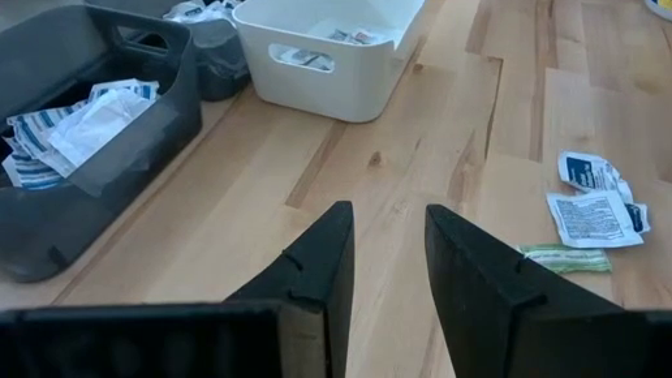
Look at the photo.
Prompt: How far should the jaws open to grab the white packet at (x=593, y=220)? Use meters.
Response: 0.050 meters

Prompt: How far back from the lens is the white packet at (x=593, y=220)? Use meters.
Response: 0.292 meters

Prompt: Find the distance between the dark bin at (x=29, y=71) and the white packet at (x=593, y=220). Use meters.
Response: 0.441 meters

